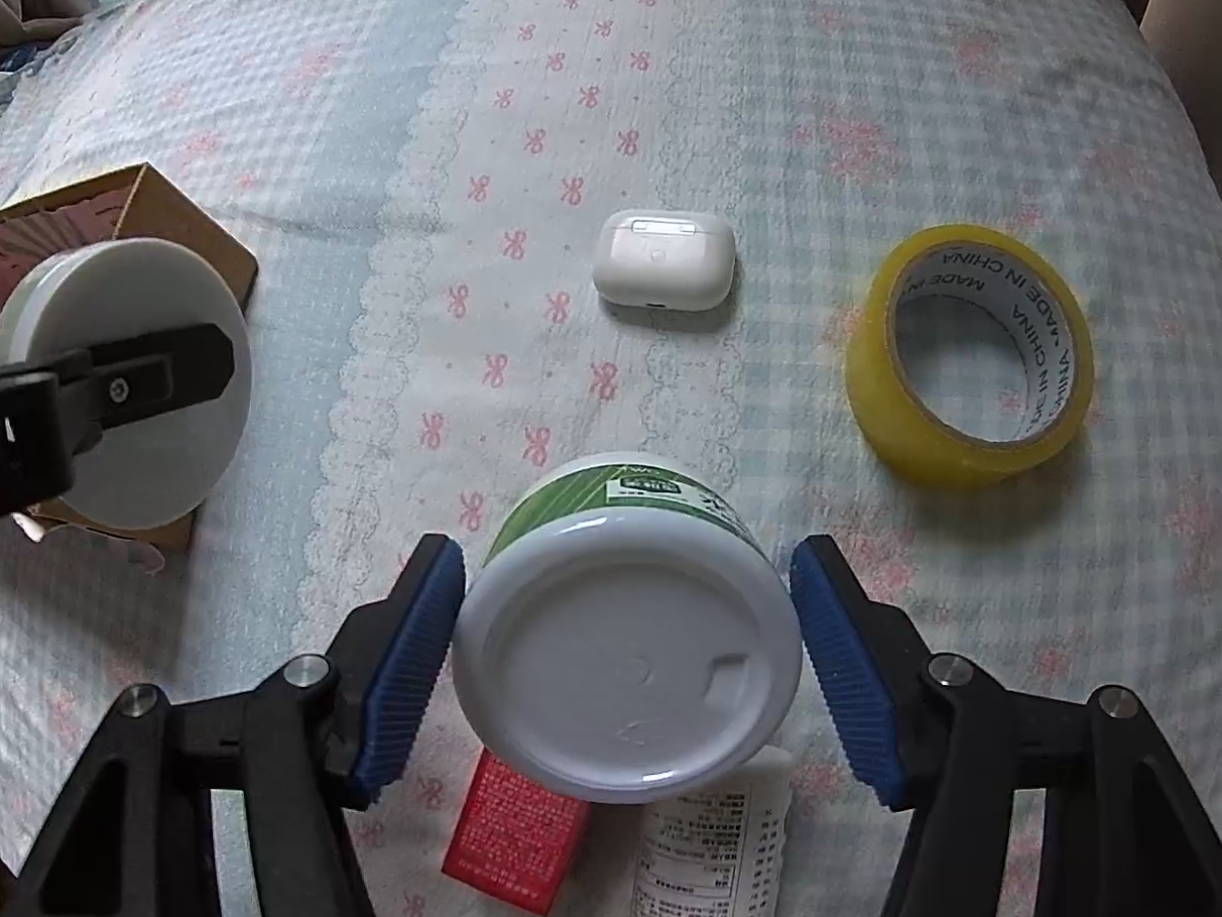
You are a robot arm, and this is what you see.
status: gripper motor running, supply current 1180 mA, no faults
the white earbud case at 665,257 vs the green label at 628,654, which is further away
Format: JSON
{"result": "white earbud case"}
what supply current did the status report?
It reported 1180 mA.
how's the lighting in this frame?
Soft and a bit dim, with shadows on the left side and around the objects.
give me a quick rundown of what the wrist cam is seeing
A black gripper with blue ribbed pads is around a white-lidded container, over a patterned cloth with pink bows and checks. A small glossy white case and a roll of yellow tape lie further out, with a red box and a white printed container near the bottom. On the left, a round pale object with a black bracket across it sits in front of an open brown box.
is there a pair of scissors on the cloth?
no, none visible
